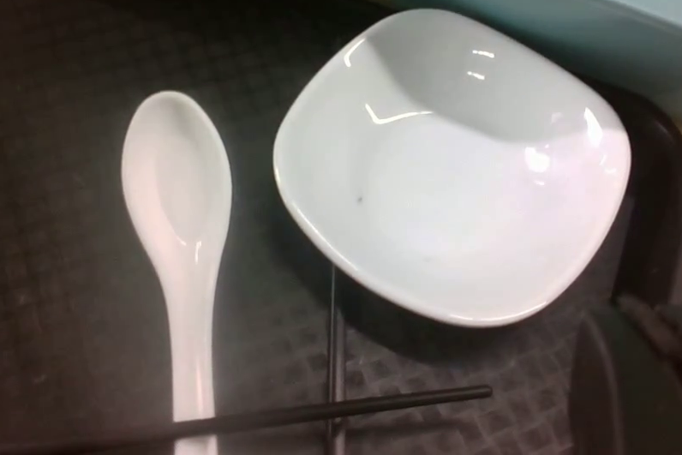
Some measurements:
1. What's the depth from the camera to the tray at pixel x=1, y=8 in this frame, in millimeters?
364
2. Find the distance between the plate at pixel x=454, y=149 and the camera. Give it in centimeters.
34.0
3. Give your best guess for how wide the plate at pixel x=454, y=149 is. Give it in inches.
5.1
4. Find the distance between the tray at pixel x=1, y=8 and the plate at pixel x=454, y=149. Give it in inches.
8.6
